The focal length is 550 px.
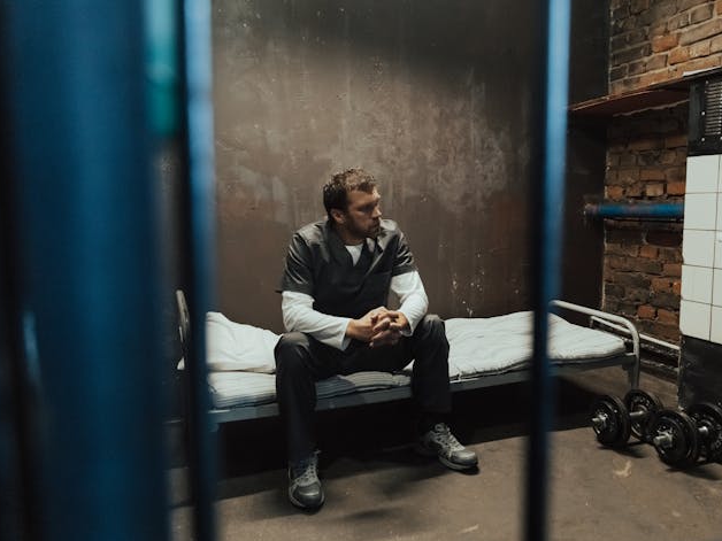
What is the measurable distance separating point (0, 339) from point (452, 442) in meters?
1.96

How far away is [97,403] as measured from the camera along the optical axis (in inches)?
10.2

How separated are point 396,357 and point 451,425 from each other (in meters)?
0.50

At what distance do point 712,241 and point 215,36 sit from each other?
2401mm

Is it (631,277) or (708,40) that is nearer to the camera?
(708,40)

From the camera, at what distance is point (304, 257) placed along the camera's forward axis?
82.0 inches

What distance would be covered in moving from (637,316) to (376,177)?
1766mm

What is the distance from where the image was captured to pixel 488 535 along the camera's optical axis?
1621 millimetres

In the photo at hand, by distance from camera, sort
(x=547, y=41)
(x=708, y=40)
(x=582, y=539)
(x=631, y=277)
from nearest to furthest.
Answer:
(x=547, y=41)
(x=582, y=539)
(x=708, y=40)
(x=631, y=277)

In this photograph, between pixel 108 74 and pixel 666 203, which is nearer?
pixel 108 74

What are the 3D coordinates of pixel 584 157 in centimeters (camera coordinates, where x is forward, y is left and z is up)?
(333, -138, 69)

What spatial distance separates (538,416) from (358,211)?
1694mm

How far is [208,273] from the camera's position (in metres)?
0.32

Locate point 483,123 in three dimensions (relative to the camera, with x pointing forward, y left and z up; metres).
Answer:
(3.15, -0.71, 0.85)

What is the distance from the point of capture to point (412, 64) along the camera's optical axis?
300 cm

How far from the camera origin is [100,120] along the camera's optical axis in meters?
0.24

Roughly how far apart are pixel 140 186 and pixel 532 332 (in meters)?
0.29

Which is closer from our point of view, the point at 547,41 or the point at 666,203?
the point at 547,41

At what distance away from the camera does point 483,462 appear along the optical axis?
6.84 ft

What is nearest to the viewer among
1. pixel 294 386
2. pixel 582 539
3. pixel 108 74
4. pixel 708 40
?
pixel 108 74

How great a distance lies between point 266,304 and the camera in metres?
2.89

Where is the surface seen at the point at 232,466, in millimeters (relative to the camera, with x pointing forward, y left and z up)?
(2124, 488, -751)

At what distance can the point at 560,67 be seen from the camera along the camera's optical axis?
0.39 m
